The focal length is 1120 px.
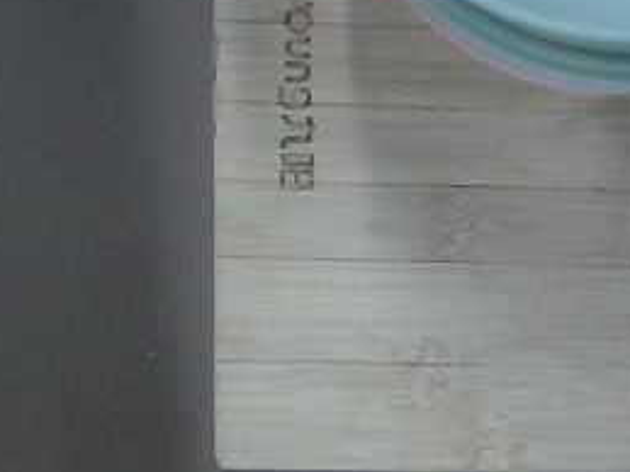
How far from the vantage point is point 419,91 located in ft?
1.068

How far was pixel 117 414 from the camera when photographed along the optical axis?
354 millimetres

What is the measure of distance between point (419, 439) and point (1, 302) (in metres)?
0.135

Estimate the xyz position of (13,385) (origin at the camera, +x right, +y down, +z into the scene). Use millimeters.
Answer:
(-93, 47, 355)

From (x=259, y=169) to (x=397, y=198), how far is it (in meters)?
0.041

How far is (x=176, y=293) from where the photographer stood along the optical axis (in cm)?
35.0

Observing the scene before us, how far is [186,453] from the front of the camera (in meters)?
0.353

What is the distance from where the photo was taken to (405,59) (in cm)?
32.5

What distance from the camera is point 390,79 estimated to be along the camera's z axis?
32.6cm

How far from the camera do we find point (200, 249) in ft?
1.144

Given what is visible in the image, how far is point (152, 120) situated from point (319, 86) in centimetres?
5.5

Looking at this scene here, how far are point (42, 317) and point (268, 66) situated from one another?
0.105m

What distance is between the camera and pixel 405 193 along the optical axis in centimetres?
32.8

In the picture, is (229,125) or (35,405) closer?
(229,125)

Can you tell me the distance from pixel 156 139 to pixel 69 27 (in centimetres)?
4.1

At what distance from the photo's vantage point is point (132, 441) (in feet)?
1.162

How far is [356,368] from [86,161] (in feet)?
0.337

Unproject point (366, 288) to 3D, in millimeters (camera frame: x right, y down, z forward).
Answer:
(15, 15, 331)

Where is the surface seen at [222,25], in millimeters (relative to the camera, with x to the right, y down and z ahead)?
(-26, -60, 328)
